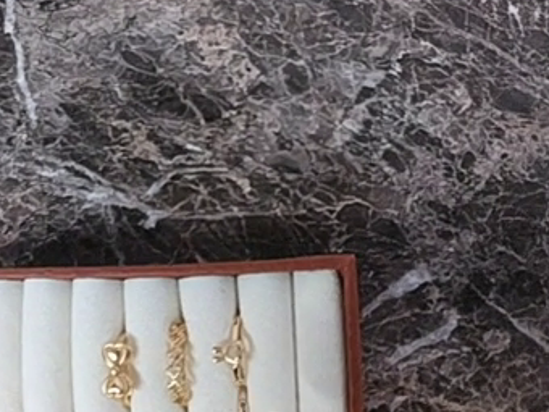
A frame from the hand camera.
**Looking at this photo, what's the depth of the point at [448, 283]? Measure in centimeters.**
15.5 cm.

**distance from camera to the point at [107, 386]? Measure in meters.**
0.134 m.

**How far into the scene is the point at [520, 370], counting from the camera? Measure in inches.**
5.8 in.

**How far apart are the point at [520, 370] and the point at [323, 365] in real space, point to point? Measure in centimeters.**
6.3 cm.

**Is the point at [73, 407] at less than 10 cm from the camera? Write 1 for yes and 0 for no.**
0

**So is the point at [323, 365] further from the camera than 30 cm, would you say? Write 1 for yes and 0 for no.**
0

